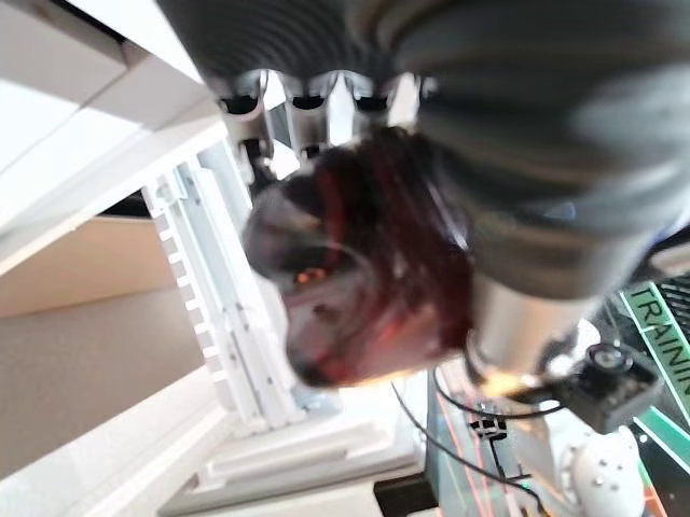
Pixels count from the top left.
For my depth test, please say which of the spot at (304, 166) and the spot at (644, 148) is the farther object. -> the spot at (304, 166)
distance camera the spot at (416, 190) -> 92 millimeters
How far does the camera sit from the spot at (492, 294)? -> 76 millimeters
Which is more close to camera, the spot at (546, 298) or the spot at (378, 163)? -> the spot at (546, 298)
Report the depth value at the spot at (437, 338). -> 95 millimeters
